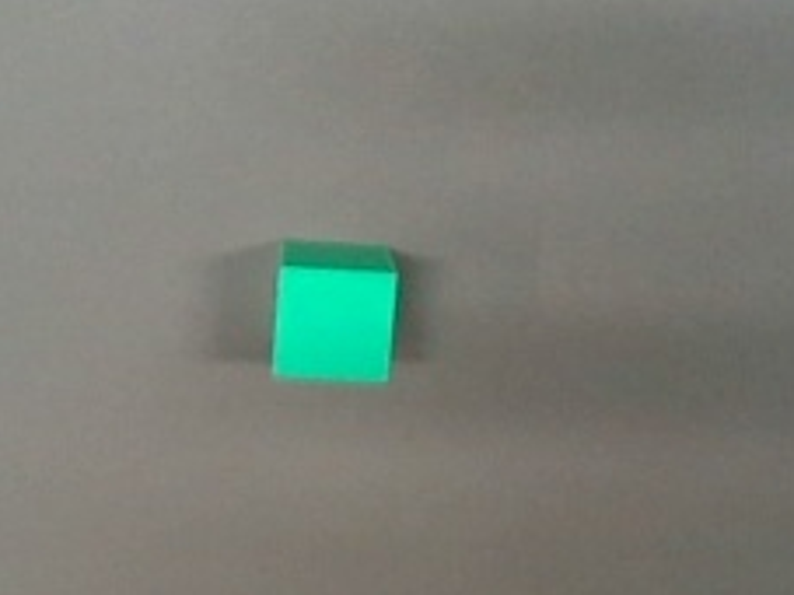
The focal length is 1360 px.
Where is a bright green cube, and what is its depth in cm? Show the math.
Pixel: (337, 285)
Edges: (278, 309), (393, 316)
Span in pixels = sqrt((393 - 278)^2 + (316 - 309)^2) = 115 px
Real span: about 3.4 cm
Distance from the camera = focal length * real span / span in pixels = 1360 * 3.4 / 115 = 40.2 cm
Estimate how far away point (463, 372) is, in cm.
44.6
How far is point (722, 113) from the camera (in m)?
0.422
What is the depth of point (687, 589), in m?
0.474
